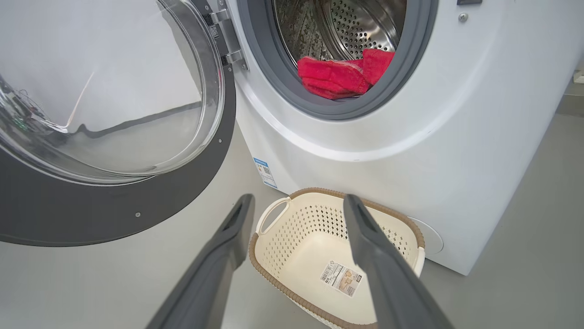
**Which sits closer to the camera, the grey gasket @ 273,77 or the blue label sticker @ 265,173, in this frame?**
grey gasket

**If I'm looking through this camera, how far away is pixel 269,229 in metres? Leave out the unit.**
0.500

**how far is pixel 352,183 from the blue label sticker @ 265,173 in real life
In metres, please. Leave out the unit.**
0.349

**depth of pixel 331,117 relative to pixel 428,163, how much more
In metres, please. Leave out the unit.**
0.091

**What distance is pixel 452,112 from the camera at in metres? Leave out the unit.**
0.269

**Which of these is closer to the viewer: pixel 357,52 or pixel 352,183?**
pixel 352,183

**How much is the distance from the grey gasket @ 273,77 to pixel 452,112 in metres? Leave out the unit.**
0.337

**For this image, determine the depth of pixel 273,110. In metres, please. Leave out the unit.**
0.529

